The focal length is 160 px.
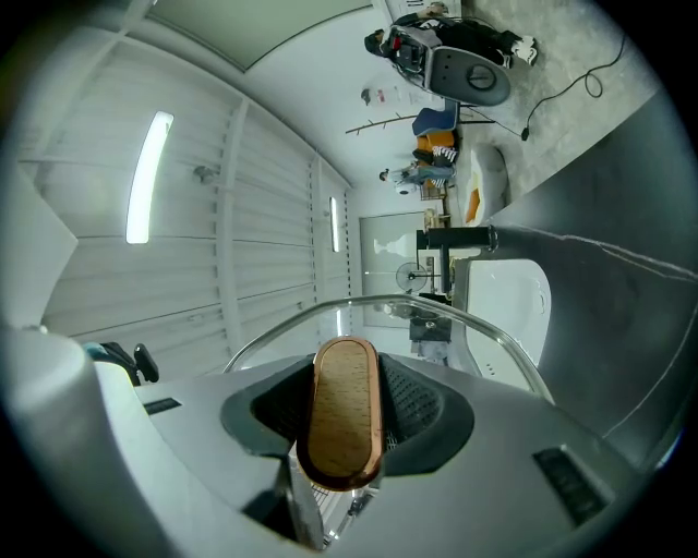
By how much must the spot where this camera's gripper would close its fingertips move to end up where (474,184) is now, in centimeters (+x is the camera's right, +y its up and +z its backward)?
(127.3, 96.4, -118.4)

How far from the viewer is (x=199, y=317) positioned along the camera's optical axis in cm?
138.6

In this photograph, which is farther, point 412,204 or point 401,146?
point 412,204

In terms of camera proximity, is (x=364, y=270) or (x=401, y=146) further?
(x=364, y=270)

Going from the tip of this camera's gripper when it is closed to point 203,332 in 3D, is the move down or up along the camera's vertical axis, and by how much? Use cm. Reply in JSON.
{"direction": "down", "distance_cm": 58.0}

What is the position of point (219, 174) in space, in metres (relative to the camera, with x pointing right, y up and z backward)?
(-1.565, 1.225, -1.517)

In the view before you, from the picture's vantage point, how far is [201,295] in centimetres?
142.6

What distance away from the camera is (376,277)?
4978 mm

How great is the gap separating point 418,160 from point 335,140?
1.789 m

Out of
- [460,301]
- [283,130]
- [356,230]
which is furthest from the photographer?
[356,230]

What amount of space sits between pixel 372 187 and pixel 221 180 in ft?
13.175

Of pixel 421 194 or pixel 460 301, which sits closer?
pixel 460 301

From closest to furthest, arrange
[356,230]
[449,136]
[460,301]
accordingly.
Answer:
[460,301], [449,136], [356,230]

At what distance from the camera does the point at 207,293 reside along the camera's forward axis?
1495 mm

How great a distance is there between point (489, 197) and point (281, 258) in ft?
9.208

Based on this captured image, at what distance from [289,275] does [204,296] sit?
56.41 inches

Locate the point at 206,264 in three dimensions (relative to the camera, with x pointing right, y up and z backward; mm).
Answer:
(-1562, 123, -1488)

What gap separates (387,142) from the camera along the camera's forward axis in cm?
275.2

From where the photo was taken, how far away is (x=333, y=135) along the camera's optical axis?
2.618 m

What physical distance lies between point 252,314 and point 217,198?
154.4 centimetres

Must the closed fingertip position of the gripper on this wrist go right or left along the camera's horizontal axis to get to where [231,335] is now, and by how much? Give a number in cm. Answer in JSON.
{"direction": "left", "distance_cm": 135.9}

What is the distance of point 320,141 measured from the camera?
276.6 centimetres

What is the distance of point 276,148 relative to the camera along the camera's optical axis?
2.316 m

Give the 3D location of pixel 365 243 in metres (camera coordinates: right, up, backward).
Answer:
(0.531, 0.976, -4.966)

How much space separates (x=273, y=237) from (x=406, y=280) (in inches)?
127.06

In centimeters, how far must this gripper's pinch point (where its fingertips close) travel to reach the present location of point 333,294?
412.6

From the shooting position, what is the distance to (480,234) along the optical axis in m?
0.311
